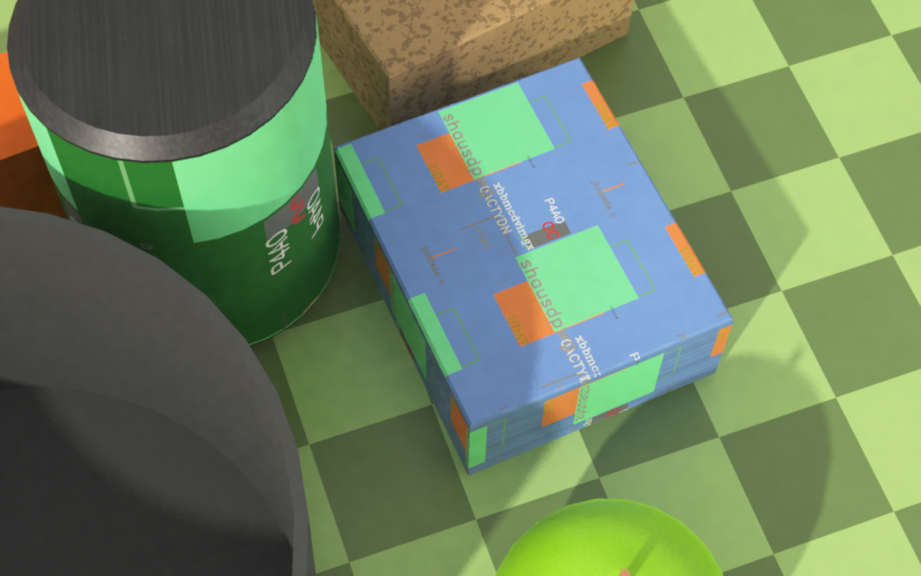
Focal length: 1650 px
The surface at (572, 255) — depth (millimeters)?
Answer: 449 mm
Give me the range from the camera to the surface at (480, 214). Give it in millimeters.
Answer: 455 mm
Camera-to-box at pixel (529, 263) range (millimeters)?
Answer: 448 mm
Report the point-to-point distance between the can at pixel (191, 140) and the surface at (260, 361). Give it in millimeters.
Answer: 109 mm
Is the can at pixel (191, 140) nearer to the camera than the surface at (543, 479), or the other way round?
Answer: the can at pixel (191, 140)
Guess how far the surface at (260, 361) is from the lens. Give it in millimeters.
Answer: 472 mm
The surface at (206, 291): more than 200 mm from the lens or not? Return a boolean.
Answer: true
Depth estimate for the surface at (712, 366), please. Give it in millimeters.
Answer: 465 mm
